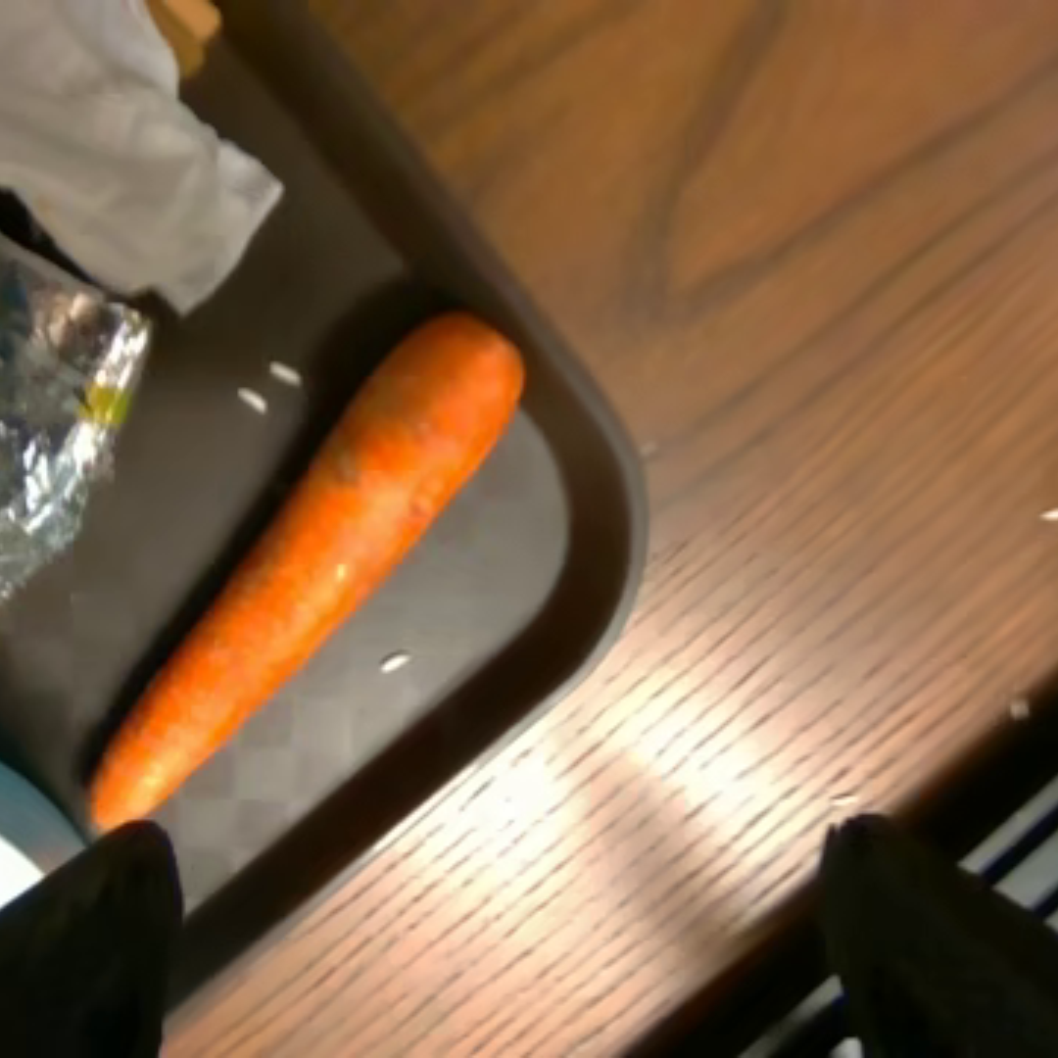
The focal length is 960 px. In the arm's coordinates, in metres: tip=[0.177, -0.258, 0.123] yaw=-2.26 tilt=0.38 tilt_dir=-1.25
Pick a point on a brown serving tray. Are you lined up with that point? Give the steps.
Brown serving tray: pixel (501, 606)
Spot straight below the gripper: (385, 600)
Offset right in the picture ≈ 0.028 m
Offset up in the picture ≈ -0.003 m
Picture right, in the arm's axes = (cos(yaw), sin(yaw)) = (cos(-2.26), sin(-2.26)) = (-0.636, -0.772)
Picture up, in the arm's axes = (-sin(yaw), cos(yaw)) = (0.772, -0.636)
Move = offset right × picture right + offset up × picture up = 0.028 × (-0.636, -0.772) + (-0.003) × (0.772, -0.636) = (-0.020, -0.020) m
Target = tip + move = (0.177, -0.258) + (-0.020, -0.020) = (0.157, -0.278) m
Length of the move = √((-0.020)² + (-0.020)²) = 0.028 m
Lined up (within 0.02 m)? 0.028 ≥ 0.02, so no
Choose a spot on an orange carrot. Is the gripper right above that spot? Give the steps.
Orange carrot: pixel (433, 407)
Spot straight below the gripper: (385, 600)
Offset right in the picture ≈ 0.009 m
Offset up in the picture ≈ 0.045 m
Picture right, in the arm's axes = (cos(yaw), sin(yaw)) = (cos(-2.26), sin(-2.26)) = (-0.636, -0.772)
Picture up, in the arm's axes = (-sin(yaw), cos(yaw)) = (0.772, -0.636)
Move = offset right × picture right + offset up × picture up = 0.009 × (-0.636, -0.772) + 0.045 × (0.772, -0.636) = (0.029, -0.036) m
Target = tip + move = (0.177, -0.258) + (0.029, -0.036) = (0.206, -0.294) m
Length of the move = √(0.029² + (-0.036)²) = 0.046 m
Lined up (within 0.02 m)? 0.046 ≥ 0.02, so no
